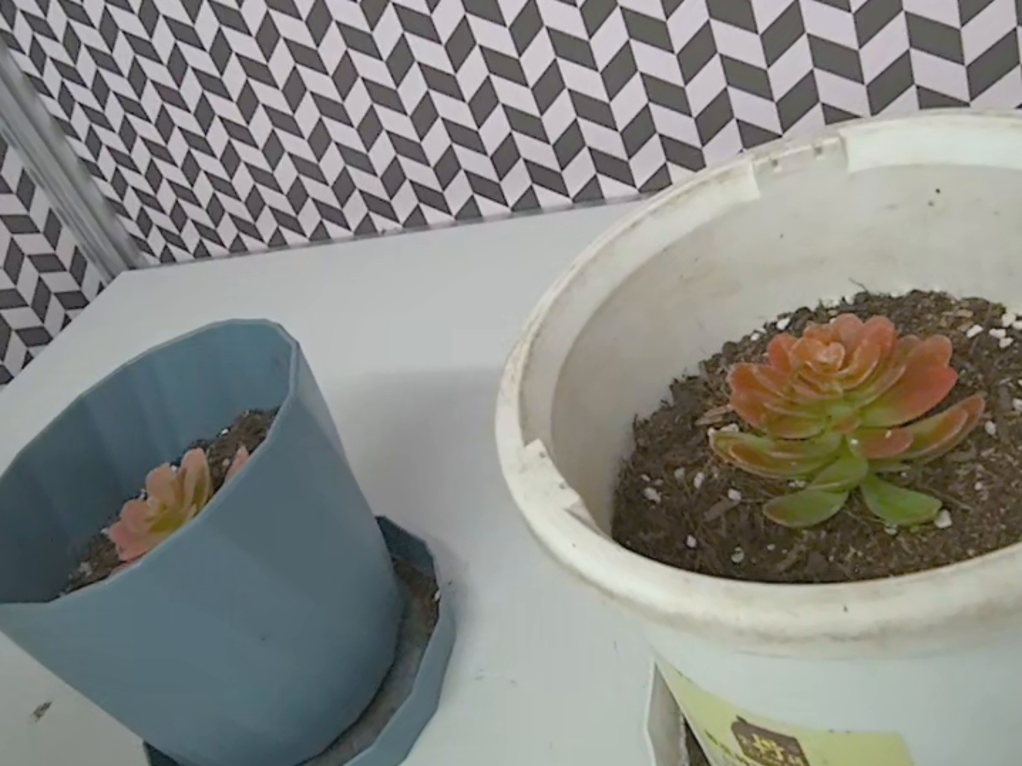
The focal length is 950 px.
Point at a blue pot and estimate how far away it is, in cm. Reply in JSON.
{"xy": [224, 600], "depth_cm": 29.9}
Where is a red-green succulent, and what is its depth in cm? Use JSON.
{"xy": [837, 425], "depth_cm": 24.0}
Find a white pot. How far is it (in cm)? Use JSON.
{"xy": [915, 674], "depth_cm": 17.4}
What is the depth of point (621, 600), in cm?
19.4
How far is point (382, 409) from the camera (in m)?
0.54
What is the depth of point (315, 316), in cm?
65.6
